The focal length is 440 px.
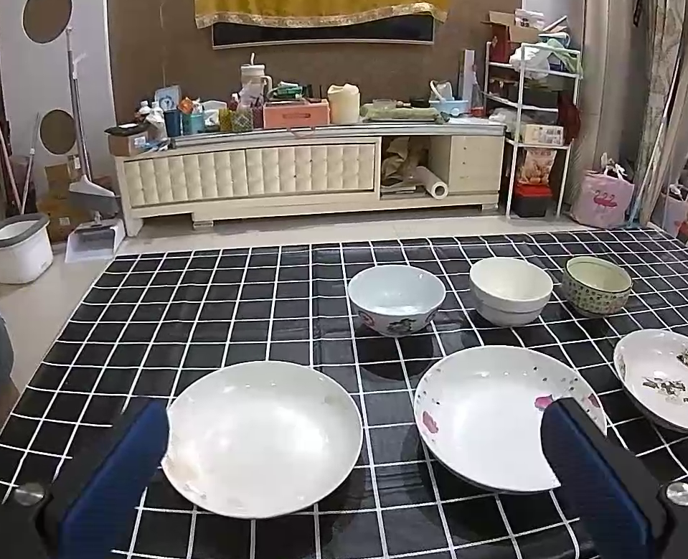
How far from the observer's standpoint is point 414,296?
562 millimetres

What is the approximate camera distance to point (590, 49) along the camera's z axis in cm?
168.0

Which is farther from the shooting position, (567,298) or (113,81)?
(113,81)

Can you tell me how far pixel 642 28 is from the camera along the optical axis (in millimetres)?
1611

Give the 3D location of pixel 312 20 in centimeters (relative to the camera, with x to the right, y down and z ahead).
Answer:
(-15.0, -118.4, 175.8)

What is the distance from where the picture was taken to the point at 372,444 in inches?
15.36

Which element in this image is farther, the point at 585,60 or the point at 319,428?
the point at 585,60

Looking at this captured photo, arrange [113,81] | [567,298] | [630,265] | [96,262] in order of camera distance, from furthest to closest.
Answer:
[113,81]
[96,262]
[630,265]
[567,298]

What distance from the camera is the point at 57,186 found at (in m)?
1.695

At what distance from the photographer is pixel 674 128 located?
5.544 feet

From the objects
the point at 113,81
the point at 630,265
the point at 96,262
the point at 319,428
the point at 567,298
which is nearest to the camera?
the point at 319,428

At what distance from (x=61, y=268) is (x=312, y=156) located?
119.4 centimetres

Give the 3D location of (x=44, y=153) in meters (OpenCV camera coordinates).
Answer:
(-1.612, -0.661, 1.889)

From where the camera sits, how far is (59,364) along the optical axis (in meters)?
0.469

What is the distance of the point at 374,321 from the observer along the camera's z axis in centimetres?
49.7

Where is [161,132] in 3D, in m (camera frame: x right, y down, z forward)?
(-0.779, -0.622, 1.682)

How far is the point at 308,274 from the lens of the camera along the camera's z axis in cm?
67.2

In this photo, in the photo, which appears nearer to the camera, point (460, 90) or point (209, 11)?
point (209, 11)

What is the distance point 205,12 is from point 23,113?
1148 millimetres

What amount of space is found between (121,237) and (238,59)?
99.4 centimetres

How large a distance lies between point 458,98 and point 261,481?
214.6 centimetres

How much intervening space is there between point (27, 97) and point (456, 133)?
221.7 cm

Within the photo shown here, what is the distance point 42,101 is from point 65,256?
2.940 ft
